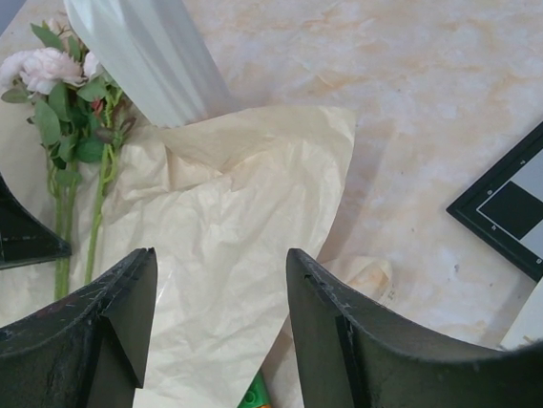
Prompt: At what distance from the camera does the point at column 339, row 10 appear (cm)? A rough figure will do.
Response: 48 cm.

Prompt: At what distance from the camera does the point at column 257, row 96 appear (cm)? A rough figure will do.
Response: 46 cm.

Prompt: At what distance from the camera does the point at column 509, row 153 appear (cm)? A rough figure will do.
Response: 35 cm.

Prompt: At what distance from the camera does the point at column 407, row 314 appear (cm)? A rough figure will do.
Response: 34 cm.

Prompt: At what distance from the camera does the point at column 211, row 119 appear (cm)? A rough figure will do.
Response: 36 cm.

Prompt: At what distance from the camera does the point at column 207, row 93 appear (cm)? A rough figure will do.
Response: 36 cm.

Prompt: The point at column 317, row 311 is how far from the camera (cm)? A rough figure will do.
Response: 10 cm.

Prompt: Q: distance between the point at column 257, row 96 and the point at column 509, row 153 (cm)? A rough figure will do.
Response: 25 cm.

